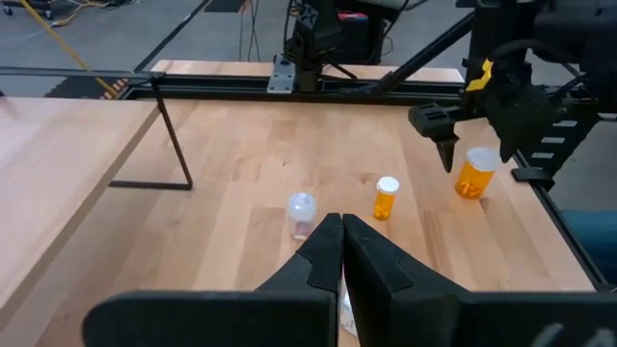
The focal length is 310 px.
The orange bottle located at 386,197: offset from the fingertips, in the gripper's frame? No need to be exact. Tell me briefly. Move 8 cm right, 10 cm down and 27 cm forward.
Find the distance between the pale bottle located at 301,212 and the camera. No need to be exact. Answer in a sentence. The distance from the camera to the pale bottle located at 301,212 is 37 cm.
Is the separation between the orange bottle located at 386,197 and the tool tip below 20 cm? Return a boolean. false
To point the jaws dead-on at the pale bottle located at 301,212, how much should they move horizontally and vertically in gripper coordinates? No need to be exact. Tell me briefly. You'd move 2 cm left and 11 cm down.
